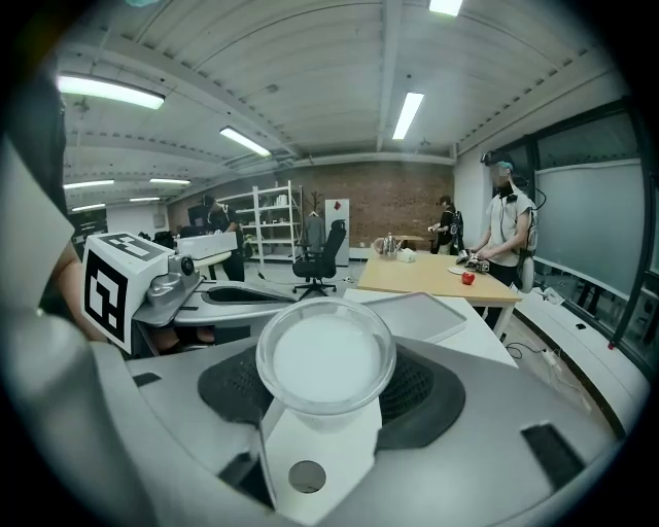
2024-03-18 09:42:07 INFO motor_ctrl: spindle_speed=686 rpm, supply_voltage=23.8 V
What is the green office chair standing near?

The chair is black; it's near the white shelves.

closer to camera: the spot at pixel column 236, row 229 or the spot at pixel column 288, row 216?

spot at pixel column 236, row 229

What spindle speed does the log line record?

The log line records a spindle speed of 686 rpm.

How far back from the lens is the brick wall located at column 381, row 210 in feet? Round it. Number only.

12

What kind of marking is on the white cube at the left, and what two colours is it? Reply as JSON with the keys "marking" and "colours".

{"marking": "square fiducial marker pattern", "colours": ["black", "white"]}

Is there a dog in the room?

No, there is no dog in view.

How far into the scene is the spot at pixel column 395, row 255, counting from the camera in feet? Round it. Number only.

4

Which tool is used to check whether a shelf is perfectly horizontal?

A spirit level

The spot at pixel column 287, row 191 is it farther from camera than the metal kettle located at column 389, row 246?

Yes.

